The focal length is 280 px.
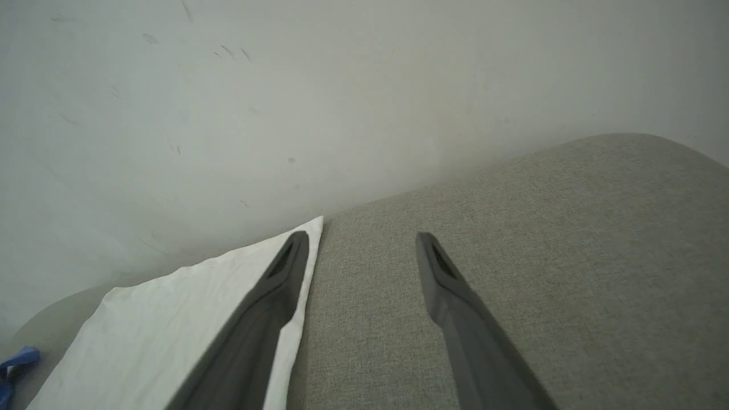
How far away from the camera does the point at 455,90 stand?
365 mm

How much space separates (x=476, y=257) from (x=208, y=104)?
0.383 meters

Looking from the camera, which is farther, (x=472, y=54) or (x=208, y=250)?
(x=208, y=250)

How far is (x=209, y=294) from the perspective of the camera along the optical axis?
320 mm

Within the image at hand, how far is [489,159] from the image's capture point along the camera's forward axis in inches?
17.04

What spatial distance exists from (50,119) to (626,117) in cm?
83.8

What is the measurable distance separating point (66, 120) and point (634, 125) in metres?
0.831

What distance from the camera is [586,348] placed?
15.7 centimetres

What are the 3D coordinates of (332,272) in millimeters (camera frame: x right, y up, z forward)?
(-28, -67, 274)

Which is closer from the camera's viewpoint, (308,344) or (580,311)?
(580,311)

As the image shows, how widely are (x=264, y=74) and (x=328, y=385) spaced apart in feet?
1.139

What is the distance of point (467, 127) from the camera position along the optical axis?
39.9 cm

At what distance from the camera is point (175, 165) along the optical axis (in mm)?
448

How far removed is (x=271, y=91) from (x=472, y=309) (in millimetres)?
374

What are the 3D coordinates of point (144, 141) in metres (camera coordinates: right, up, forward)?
(-0.329, 0.095, 0.421)

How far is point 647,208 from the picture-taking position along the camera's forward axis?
21.2cm

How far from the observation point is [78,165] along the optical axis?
45.0 cm

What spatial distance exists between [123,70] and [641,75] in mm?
670

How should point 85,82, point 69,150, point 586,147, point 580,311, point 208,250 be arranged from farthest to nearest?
1. point 208,250
2. point 69,150
3. point 85,82
4. point 586,147
5. point 580,311

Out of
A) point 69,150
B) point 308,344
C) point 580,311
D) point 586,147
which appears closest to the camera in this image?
point 580,311

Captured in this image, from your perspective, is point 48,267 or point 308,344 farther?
point 48,267

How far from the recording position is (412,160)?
43.7 cm

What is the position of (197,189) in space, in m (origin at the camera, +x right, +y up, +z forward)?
(-0.282, 0.024, 0.481)
